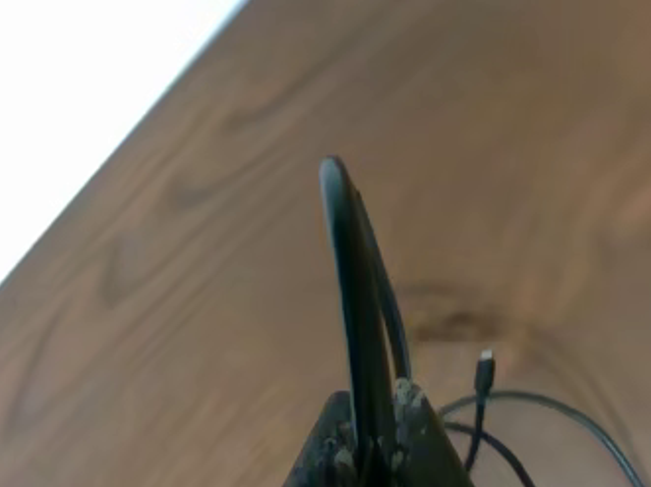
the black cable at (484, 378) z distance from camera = 40.3 cm
